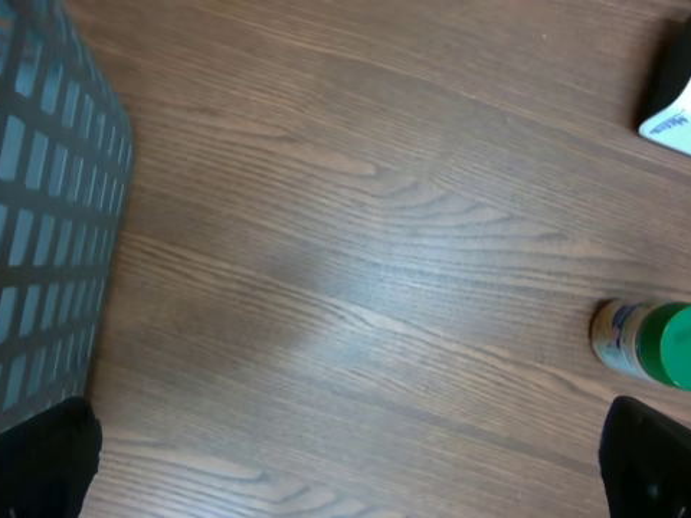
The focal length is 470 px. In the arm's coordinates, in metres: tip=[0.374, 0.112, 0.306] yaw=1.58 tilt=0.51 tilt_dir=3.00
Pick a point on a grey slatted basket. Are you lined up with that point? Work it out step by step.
Grey slatted basket: pixel (0, 137)
Spot straight below the gripper: (294, 316)
Gap right in the image ~ -0.115 m
Gap up in the image ~ 0.081 m
Image right, in the arm's axes = (cos(yaw), sin(yaw)) = (cos(1.58), sin(1.58)) = (-0.009, 1.000)
Image up, in the arm's axes = (-sin(yaw), cos(yaw)) = (-1.000, -0.009)
Move = gap right * image right + gap up * image up = -0.115 * (-0.009, 1.000) + 0.081 * (-1.000, -0.009) = (-0.080, -0.116) m
Target = tip + move = (0.374, 0.112) + (-0.080, -0.116) = (0.294, -0.004) m
Distance to move = sqrt((-0.080)**2 + (-0.116)**2) = 0.141 m
Lined up (within 0.02 m)? 0.141 >= 0.02, so no
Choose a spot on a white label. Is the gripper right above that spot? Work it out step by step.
White label: pixel (618, 321)
Spot straight below the gripper: (294, 316)
Gap right in the image ~ 0.272 m
Gap up in the image ~ -0.001 m
Image right, in the arm's axes = (cos(yaw), sin(yaw)) = (cos(1.58), sin(1.58)) = (-0.009, 1.000)
Image up, in the arm's axes = (-sin(yaw), cos(yaw)) = (-1.000, -0.009)
Move = gap right * image right + gap up * image up = 0.272 * (-0.009, 1.000) + (-0.001) * (-1.000, -0.009) = (-0.001, 0.272) m
Target = tip + move = (0.374, 0.112) + (-0.001, 0.272) = (0.373, 0.384) m
Distance to move = sqrt((-0.001)**2 + 0.272**2) = 0.272 m
Lined up (within 0.02 m)? 0.272 >= 0.02, so no
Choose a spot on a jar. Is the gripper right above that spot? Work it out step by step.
Jar: pixel (668, 343)
Spot straight below the gripper: (294, 316)
Gap right in the image ~ 0.275 m
Gap up in the image ~ -0.013 m
Image right, in the arm's axes = (cos(yaw), sin(yaw)) = (cos(1.58), sin(1.58)) = (-0.009, 1.000)
Image up, in the arm's axes = (-sin(yaw), cos(yaw)) = (-1.000, -0.009)
Move = gap right * image right + gap up * image up = 0.275 * (-0.009, 1.000) + (-0.013) * (-1.000, -0.009) = (0.011, 0.275) m
Target = tip + move = (0.374, 0.112) + (0.011, 0.275) = (0.385, 0.387) m
Distance to move = sqrt(0.011**2 + 0.275**2) = 0.275 m
Lined up (within 0.02 m)? 0.275 >= 0.02, so no
